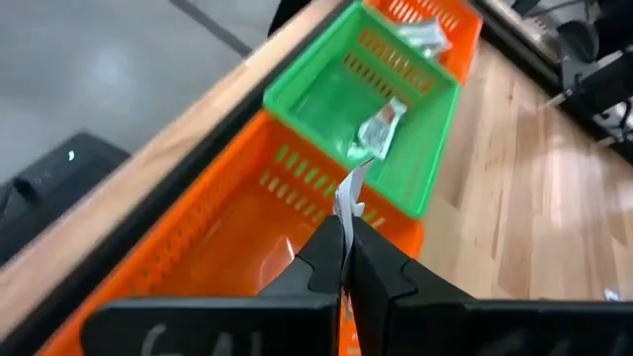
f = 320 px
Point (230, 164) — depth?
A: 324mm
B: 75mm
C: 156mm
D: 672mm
C: 156mm
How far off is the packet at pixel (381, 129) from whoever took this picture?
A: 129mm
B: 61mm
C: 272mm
C: 272mm
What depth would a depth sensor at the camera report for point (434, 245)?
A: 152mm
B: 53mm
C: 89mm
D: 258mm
D: 258mm
